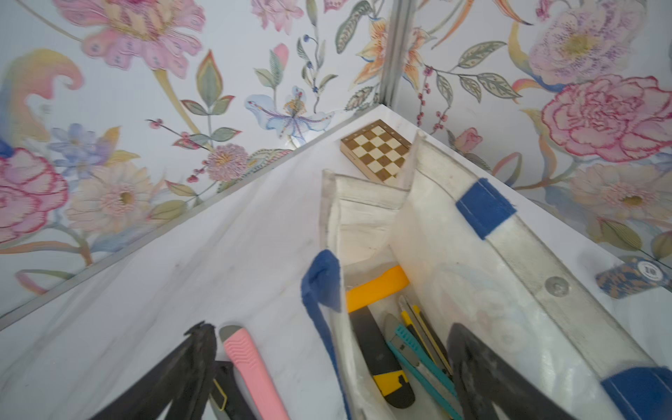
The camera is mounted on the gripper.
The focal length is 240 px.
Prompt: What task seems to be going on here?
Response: Packing tools into a bag

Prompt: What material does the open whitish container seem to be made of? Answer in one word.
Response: Fabric

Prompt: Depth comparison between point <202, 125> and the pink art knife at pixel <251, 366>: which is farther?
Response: Point <202, 125>.

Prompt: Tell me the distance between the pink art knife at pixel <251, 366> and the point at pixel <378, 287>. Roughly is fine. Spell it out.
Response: Two hundred three millimetres.

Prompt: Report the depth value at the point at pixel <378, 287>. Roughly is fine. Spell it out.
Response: Three hundred fifty-four millimetres.

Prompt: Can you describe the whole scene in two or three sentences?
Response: An open whitish bag with blue trim sits on a white surface, holding several slim tools in colours such as orange, black and teal. More tools, including a pink one, lie on the surface to its left, and a small checkered square is behind it. The backdrop is covered in a colourful floral pattern, and dark gripper fingers show at the bottom of the view.

